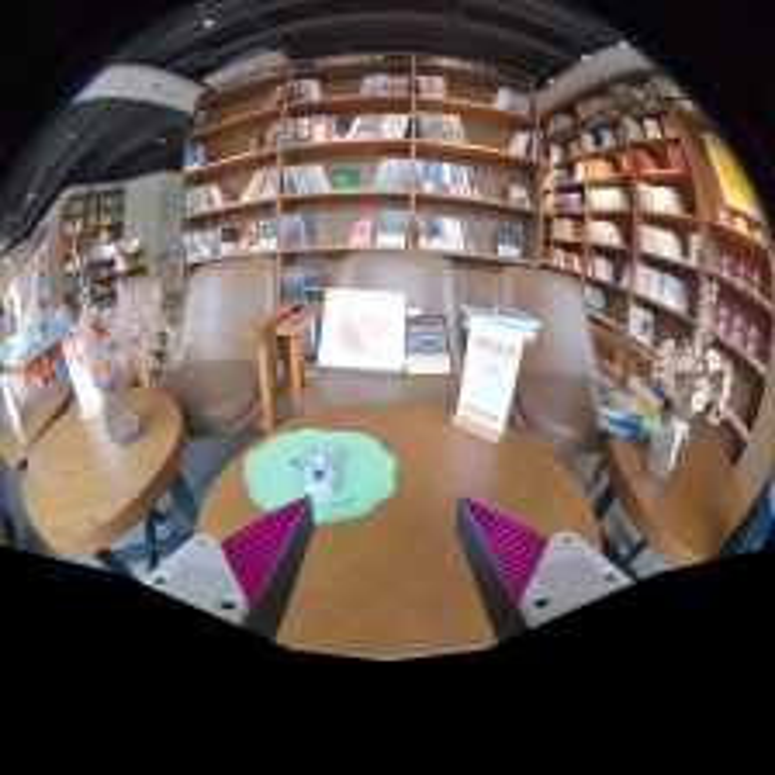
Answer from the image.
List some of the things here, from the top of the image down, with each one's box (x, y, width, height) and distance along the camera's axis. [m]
- green book: [332, 170, 24, 20]; 1.725 m
- brown leather chair: [277, 253, 187, 162]; 1.107 m
- brown leather chair: [149, 256, 145, 180]; 0.939 m
- brown leather chair: [502, 266, 103, 191]; 1.009 m
- framed picture: [318, 287, 87, 87]; 1.072 m
- white sign with wooden base: [453, 318, 69, 125]; 0.519 m
- round wooden side table: [197, 401, 405, 256]; 0.304 m
- green mouse pad: [242, 429, 156, 93]; 0.453 m
- computer mouse: [301, 446, 38, 52]; 0.456 m

